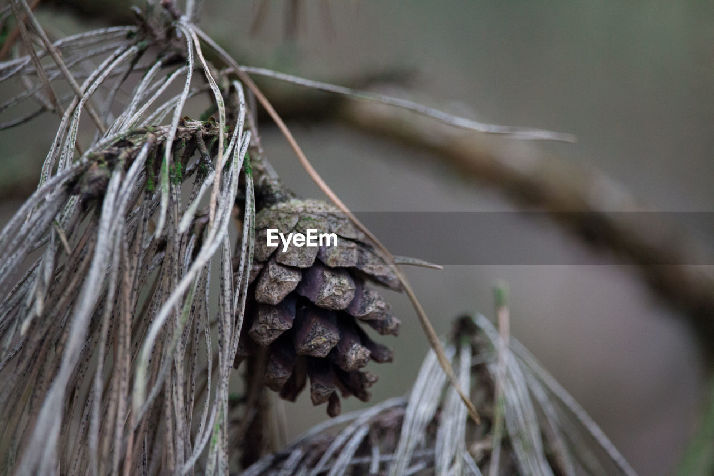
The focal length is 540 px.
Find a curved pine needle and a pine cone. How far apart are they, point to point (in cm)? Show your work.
Curved pine needle: pixel (352, 217), depth ≈ 10.6 cm
Pine cone: pixel (316, 306), depth ≈ 10.1 cm
Difference across the image ≈ 1.8 cm
Depth difference = 10.6 - 10.1 = 0.5 cm
Distance = sqrt(difference across the image^2 + depth difference^2) = sqrt(1.8^2 + 0.5^2) = 1.9 cm
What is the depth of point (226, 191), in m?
0.090
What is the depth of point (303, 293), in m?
0.098
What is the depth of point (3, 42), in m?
0.150
